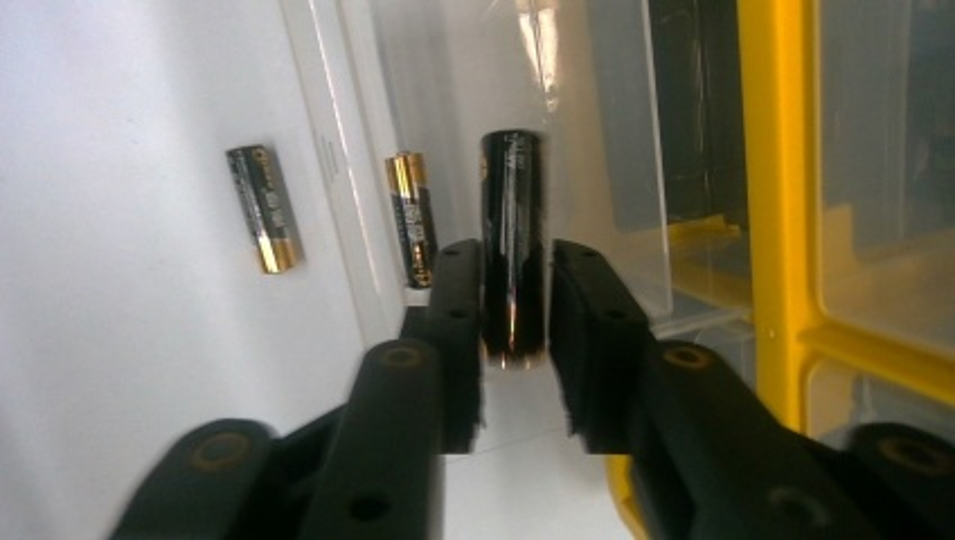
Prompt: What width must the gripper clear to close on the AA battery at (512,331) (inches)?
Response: Close to 0.5 inches.

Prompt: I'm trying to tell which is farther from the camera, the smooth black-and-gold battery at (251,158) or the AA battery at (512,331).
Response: The smooth black-and-gold battery is more distant.

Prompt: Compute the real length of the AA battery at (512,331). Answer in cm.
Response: Around 4.8 centimeters, longest side.

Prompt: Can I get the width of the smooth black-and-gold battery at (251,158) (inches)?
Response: roughly 0.5 inches

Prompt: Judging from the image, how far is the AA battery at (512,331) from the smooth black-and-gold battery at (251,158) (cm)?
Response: Roughly 13.5 centimeters.

